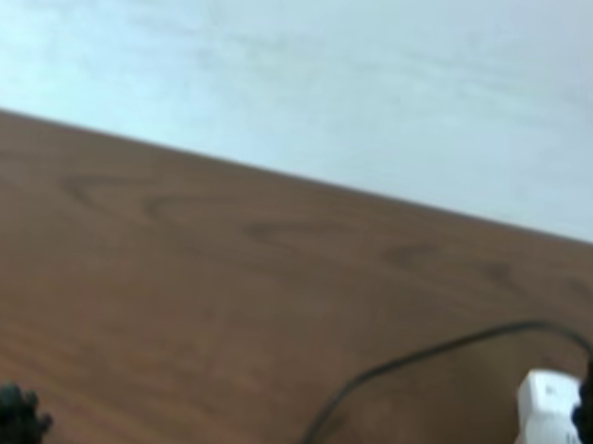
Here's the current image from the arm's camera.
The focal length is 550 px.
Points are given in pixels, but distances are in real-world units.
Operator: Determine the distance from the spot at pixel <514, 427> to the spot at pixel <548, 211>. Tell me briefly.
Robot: Around 25.2 cm.
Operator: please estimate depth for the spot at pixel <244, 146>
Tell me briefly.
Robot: Around 60.4 cm.
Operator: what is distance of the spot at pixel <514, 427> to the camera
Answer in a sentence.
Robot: I'd say 38.5 cm.
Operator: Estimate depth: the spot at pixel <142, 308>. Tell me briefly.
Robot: Close to 44.0 cm.
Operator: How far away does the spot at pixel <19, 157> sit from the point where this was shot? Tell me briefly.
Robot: Estimated at 58.8 cm.
